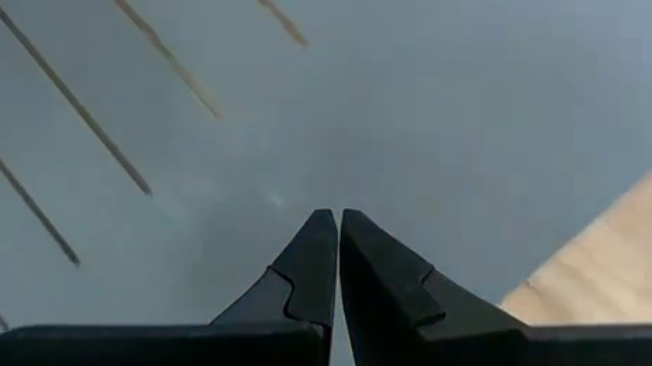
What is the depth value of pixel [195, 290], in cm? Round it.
15cm
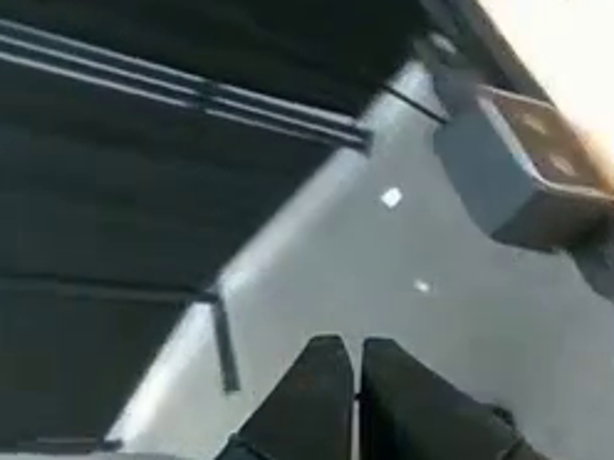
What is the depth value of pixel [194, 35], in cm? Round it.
105cm
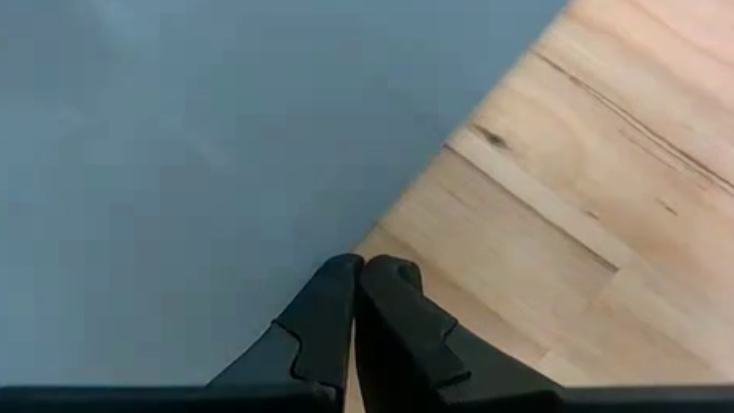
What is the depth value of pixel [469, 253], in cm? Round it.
11cm
